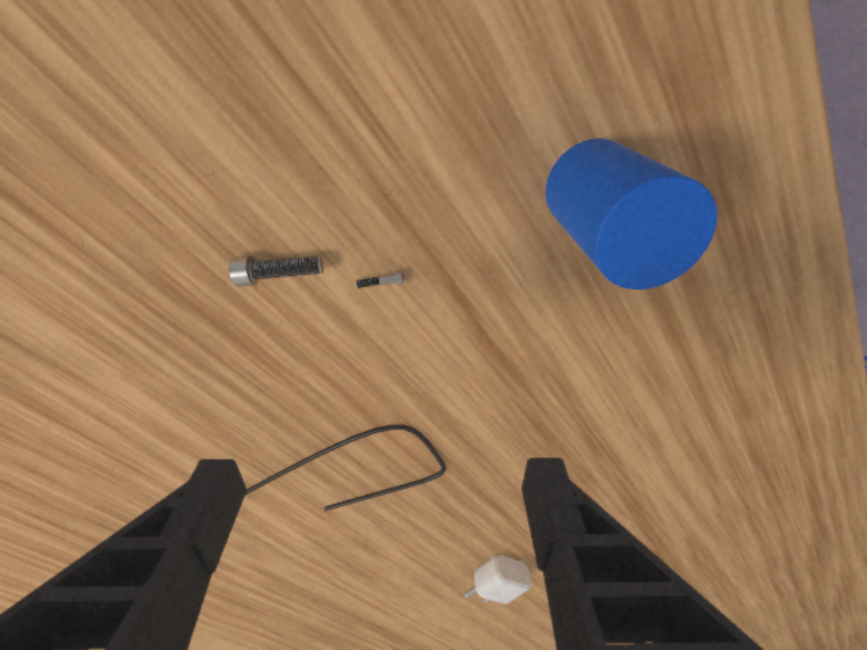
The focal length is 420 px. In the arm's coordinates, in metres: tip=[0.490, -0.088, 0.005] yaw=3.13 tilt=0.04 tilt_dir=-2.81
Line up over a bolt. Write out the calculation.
Bolt: pixel (381, 280)
Going straight down, the gripper lands at: (394, 275)
Error right in the image ≈ -0.006 m
Error up in the image ≈ -0.002 m
Image right, in the arm's axes = (cos(yaw), sin(yaw)) = (cos(3.13), sin(3.13)) = (-1.000, 0.012)
Image up, in the arm's axes = (-sin(yaw), cos(yaw)) = (-0.012, -1.000)
Move = error right × image right + error up × image up = -0.006 × (-1.000, 0.012) + (-0.002) × (-0.012, -1.000) = (0.006, 0.002) m
Target = tip + move = (0.490, -0.088) + (0.006, 0.002) = (0.496, -0.086) m
Length of the move = √(0.006² + 0.002²) = 0.006 m
Already lined up (within 0.02 m)? 0.006 < 0.02, so yes
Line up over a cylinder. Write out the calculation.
Cylinder: pixel (630, 213)
Going straight down, the gripper lands at: (394, 275)
Error right in the image ≈ 0.068 m
Error up in the image ≈ 0.044 m
Image right, in the arm's axes = (cos(yaw), sin(yaw)) = (cos(3.13), sin(3.13)) = (-1.000, 0.012)
Image up, in the arm's axes = (-sin(yaw), cos(yaw)) = (-0.012, -1.000)
Move = error right × image right + error up × image up = 0.068 × (-1.000, 0.012) + 0.044 × (-0.012, -1.000) = (-0.069, -0.043) m
Target = tip + move = (0.490, -0.088) + (-0.069, -0.043) = (0.421, -0.131) m
Length of the move = √((-0.069)² + (-0.043)²) = 0.081 m
Already lined up (within 0.02 m)? 0.081 ≥ 0.02, so no
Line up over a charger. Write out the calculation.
Charger: pixel (500, 580)
Going straight down, the gripper lands at: (394, 275)
Error right in the image ≈ 0.068 m
Error up in the image ≈ -0.237 m
Image right, in the arm's axes = (cos(yaw), sin(yaw)) = (cos(3.13), sin(3.13)) = (-1.000, 0.012)
Image up, in the arm's axes = (-sin(yaw), cos(yaw)) = (-0.012, -1.000)
Move = error right × image right + error up × image up = 0.068 × (-1.000, 0.012) + (-0.237) × (-0.012, -1.000) = (-0.065, 0.238) m
Target = tip + move = (0.490, -0.088) + (-0.065, 0.238) = (0.425, 0.150) m
Length of the move = √((-0.065)² + 0.238²) = 0.247 m
Already lined up (within 0.02 m)? 0.247 ≥ 0.02, so no
